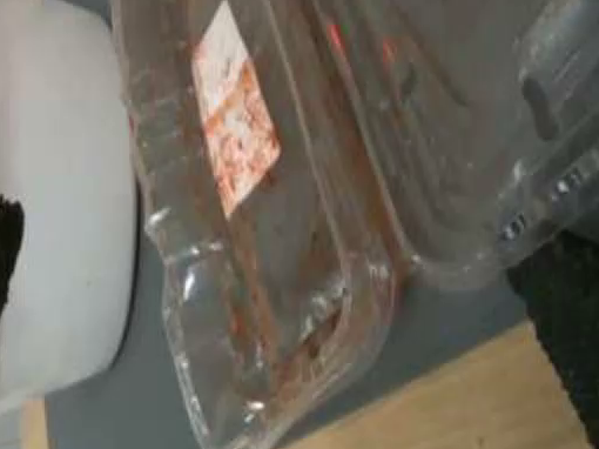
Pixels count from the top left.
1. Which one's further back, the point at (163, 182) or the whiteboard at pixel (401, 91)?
I can't tell, because I don't see any whiteboard.
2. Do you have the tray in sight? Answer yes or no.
Yes
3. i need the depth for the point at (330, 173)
17.1 centimetres
